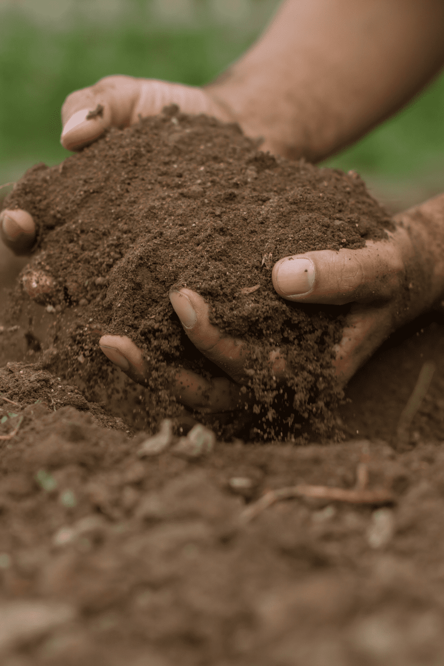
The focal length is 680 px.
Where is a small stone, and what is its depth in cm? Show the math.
Pixel: (195, 443)
Endpoints: (174, 453), (214, 433)
Apparent span = √((214 − 174)² + (453 − 433)²) = 45 px
True span ≈ 2.1 cm
Distance = focal length × true span / apparent span = 680 × 2.1 / 45 = 31.7 cm
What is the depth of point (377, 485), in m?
0.312
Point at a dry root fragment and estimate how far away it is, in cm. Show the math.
Pixel: (319, 495)
Endpoints: (241, 512), (388, 491)
Apparent span = √((388 − 241)² + (512 − 491)²) = 148 px
True span ≈ 6.5 cm
Distance = focal length × true span / apparent span = 680 × 6.5 / 148 = 29.9 cm
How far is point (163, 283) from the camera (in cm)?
46.4
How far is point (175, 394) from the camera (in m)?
0.483
